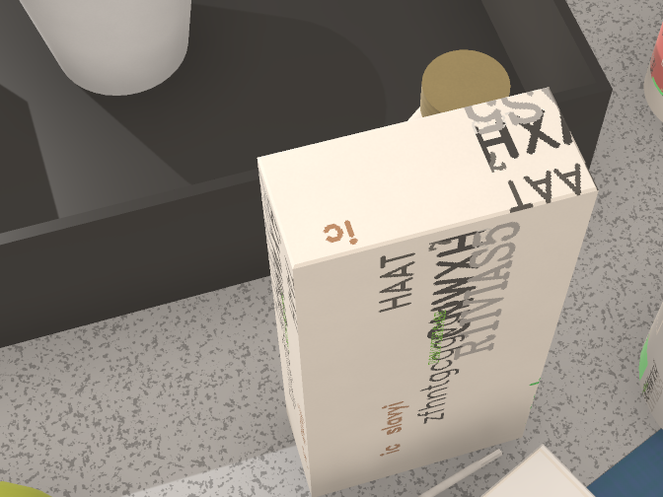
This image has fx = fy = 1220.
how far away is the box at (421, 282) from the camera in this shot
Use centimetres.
approximately 35.4 cm
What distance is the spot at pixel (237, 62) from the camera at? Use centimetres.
approximately 59.2 cm
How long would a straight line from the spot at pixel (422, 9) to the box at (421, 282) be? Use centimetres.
approximately 28.5 cm
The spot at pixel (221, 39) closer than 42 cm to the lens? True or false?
false
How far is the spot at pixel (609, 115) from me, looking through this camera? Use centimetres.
approximately 57.6 cm
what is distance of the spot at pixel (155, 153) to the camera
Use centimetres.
approximately 56.5 cm
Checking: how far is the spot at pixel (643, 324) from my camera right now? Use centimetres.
approximately 51.9 cm
